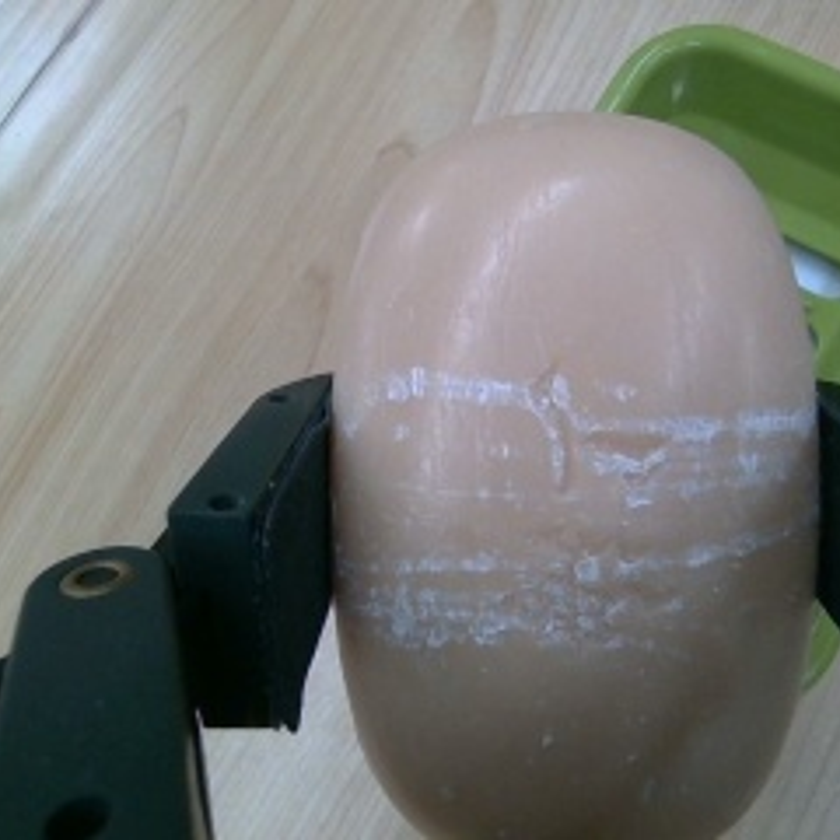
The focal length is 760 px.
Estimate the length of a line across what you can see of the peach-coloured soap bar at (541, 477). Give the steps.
Actual span ≈ 5.1 cm
Endpoints: (334, 477), (817, 477)
Span in the image = 817 - 334 = 483 px
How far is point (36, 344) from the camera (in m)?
0.206
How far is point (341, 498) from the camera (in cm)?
8.0
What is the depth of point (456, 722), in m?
0.073
